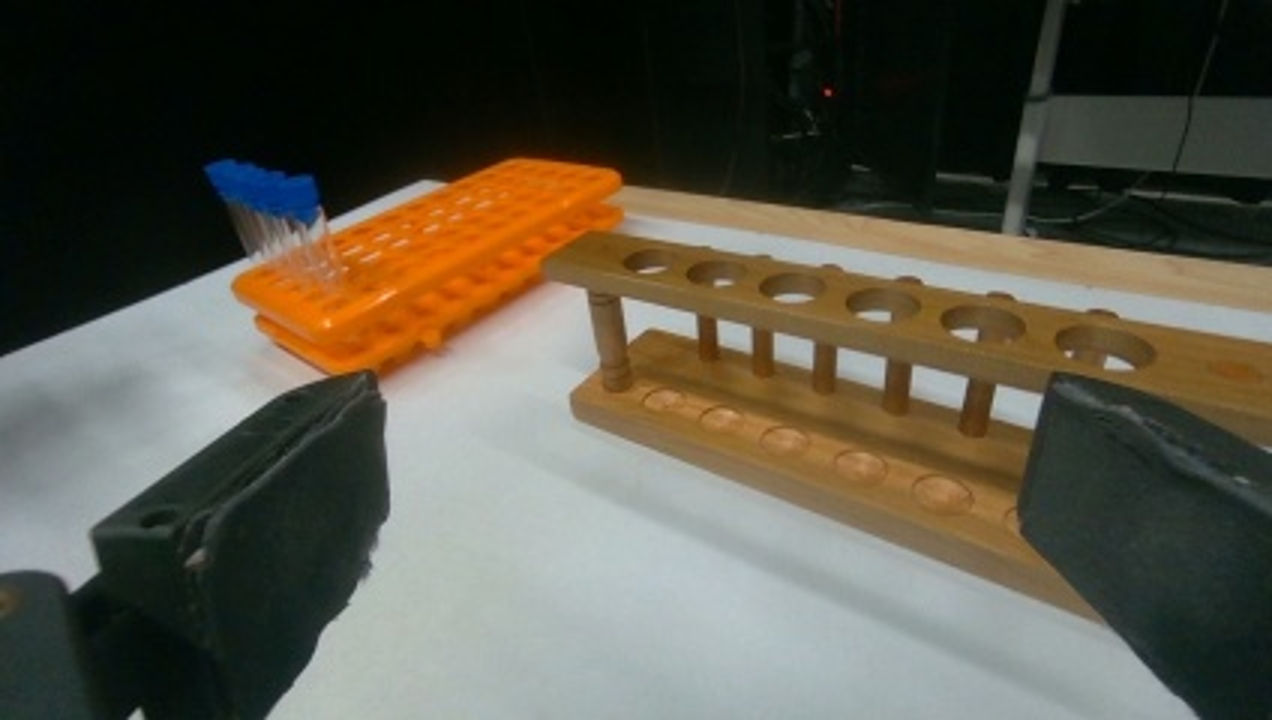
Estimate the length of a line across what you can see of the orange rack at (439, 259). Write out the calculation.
Physical span ≈ 23.5 cm
Opposite edges: (274, 338), (610, 194)
Span in the image = sqrt((610 - 274)^2 + (338 - 194)^2) = 366 px
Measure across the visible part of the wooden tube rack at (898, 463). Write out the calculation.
Physical span ≈ 8.7 cm
Opposite edges: (871, 528), (921, 287)
Span in the image = sqrt((921 - 871)^2 + (528 - 287)^2) = 246 px
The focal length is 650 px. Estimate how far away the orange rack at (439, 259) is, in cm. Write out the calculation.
Depth = focal length * physical span / span in the image = 650 * 23.5 / 366 = 41.7 cm
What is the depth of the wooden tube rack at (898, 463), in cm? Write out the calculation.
Depth = focal length * physical span / span in the image = 650 * 8.7 / 246 = 23.0 cm
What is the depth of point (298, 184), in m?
0.31
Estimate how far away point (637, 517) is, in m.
0.26
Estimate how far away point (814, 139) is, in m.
1.90
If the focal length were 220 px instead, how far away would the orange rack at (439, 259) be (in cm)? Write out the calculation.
Depth = focal length * physical span / span in the image = 220 * 23.5 / 366 = 14.1 cm
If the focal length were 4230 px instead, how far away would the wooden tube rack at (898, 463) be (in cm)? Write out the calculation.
Depth = focal length * physical span / span in the image = 4230 * 8.7 / 246 = 149.6 cm
